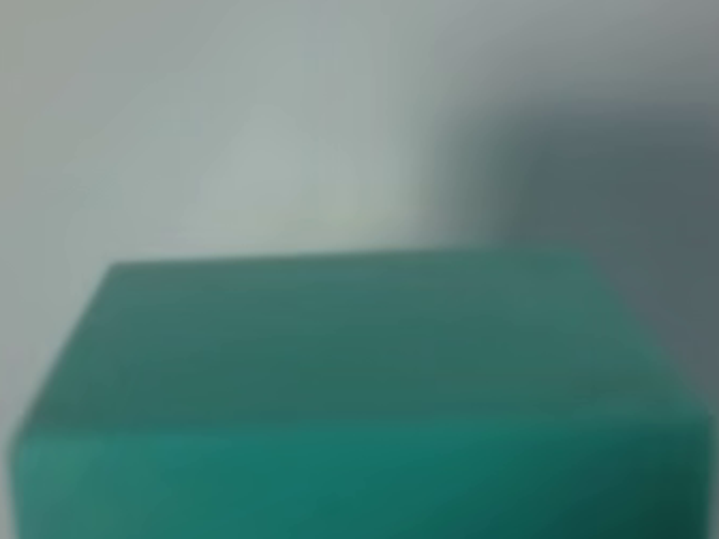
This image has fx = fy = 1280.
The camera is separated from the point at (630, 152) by 19.7 cm.
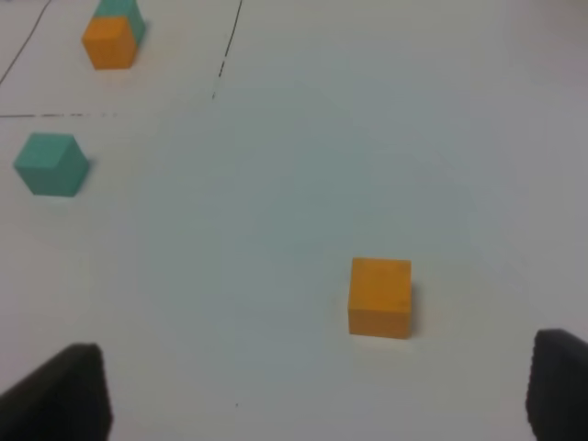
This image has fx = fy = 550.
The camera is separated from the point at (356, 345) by 37.9 cm.
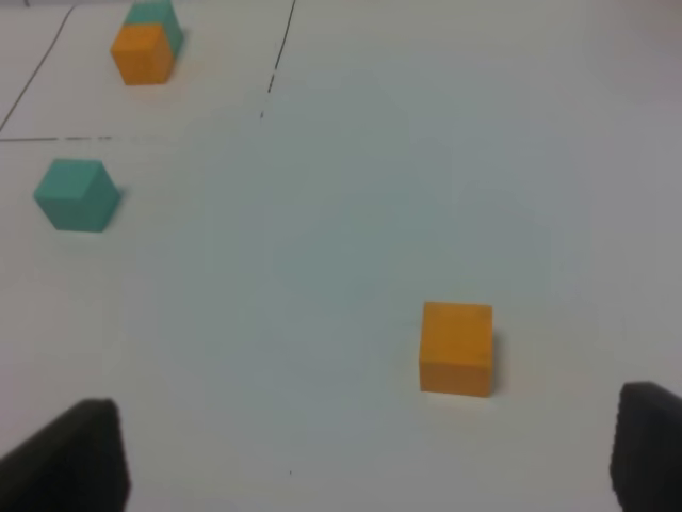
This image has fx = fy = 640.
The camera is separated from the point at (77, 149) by 56.9 cm.
